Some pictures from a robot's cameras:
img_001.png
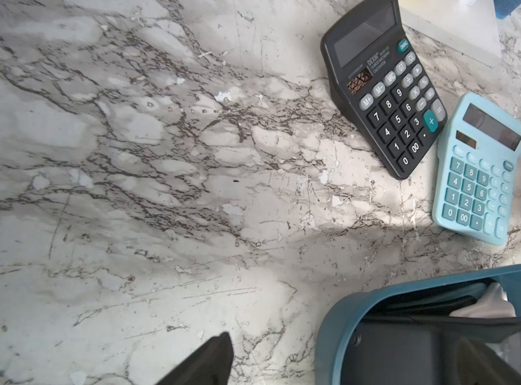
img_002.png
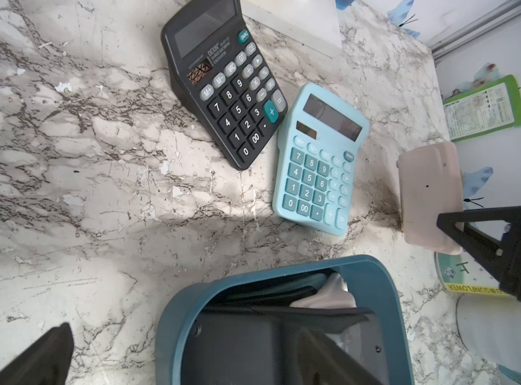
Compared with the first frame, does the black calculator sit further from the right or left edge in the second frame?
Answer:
right
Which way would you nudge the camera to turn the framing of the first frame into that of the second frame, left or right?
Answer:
right
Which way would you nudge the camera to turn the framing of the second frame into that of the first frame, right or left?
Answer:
left
